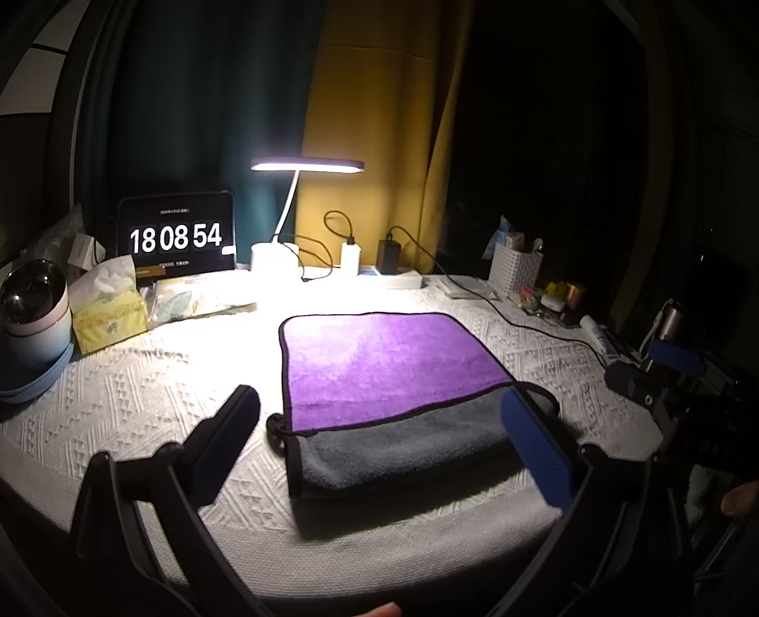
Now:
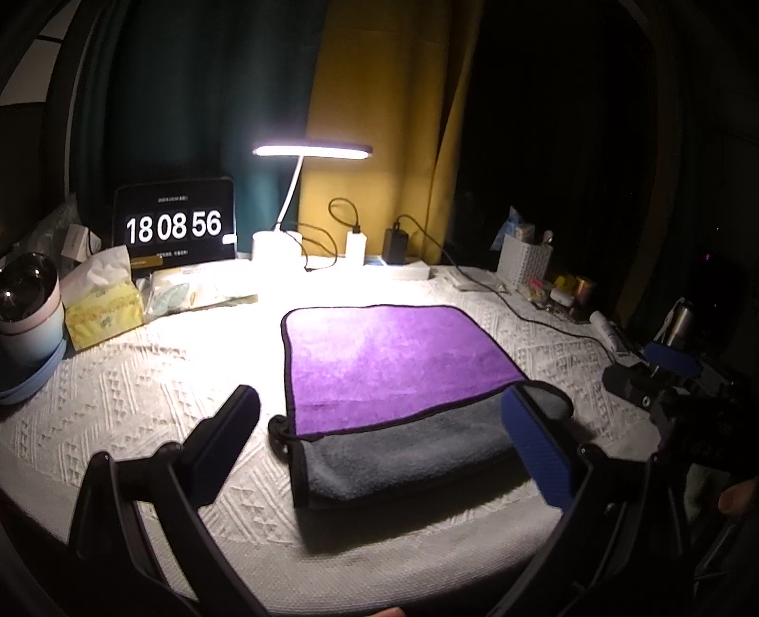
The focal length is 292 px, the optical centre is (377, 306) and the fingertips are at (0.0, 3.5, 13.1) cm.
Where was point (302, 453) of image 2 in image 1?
[297, 446]
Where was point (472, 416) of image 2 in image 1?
[458, 415]
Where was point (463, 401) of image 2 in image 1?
[451, 401]
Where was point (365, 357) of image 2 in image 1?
[358, 361]
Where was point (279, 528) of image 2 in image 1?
[275, 517]
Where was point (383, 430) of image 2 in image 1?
[373, 427]
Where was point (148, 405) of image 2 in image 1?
[152, 404]
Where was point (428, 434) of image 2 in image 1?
[416, 431]
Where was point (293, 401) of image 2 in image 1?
[290, 401]
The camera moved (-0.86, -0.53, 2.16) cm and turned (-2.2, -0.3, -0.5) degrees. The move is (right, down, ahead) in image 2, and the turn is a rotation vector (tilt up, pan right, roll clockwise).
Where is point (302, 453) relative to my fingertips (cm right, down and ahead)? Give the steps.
Match in image 1: (297, 446)
Lens distortion: large, but it has little effect on this depth
Corrected for the turn = (297, 446) rotated by (2.2, 0.3, 0.5) degrees = (299, 432)
Parallax in y = 432 - 453 = -21 px
Pixels from centre = 432 - 306 = 126 px
Depth = (focal length × move down - pixels from centre × move ahead) / parallax = (292 × (-0.53) - 126 × 2.16) / (-21) = (-154.76 - 272.16) / (-21) = -426.92 / (-21) = 20.3 cm
Right of the camera ≈ -5.9 cm
Down from the camera ≈ 11.6 cm
Offset = (right, down, depth) - fingertips = (-5.9, 11.6, 20.3) - (0.0, 3.5, 13.1) = (-5.9, 8.1, 7.2) cm
Is that point where the fingertips would close? no
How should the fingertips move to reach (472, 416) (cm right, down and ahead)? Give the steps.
Match in image 1: (458, 415)
Lens distortion: too large to triangulate
Depth ≈ 27.0 cm
Right of the camera ≈ 9.6 cm
Down from the camera ≈ 11.2 cm
Offset = (right, down, depth) - fingertips = (9.6, 11.2, 27.0) - (0.0, 3.5, 13.1) = (9.6, 7.7, 13.9) cm
Is that point where the fingertips would close? no
